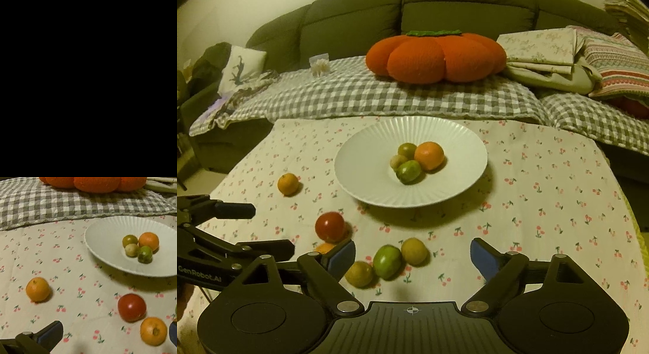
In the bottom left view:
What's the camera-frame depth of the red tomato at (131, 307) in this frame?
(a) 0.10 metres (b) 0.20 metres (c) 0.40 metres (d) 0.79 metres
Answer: (b) 0.20 metres
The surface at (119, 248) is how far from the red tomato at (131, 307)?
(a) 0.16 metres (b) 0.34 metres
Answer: (a) 0.16 metres
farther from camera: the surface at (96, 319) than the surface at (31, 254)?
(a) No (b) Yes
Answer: (a) No
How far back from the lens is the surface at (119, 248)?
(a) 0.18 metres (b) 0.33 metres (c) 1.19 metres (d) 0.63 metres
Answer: (b) 0.33 metres
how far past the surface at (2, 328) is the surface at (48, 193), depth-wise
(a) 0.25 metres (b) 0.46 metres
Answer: (a) 0.25 metres
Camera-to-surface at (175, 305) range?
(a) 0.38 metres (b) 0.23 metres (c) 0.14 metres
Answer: (b) 0.23 metres
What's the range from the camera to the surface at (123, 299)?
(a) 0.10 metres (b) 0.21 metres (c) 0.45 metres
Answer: (b) 0.21 metres
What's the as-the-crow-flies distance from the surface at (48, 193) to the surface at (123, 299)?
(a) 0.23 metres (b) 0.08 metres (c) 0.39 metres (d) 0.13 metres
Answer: (c) 0.39 metres
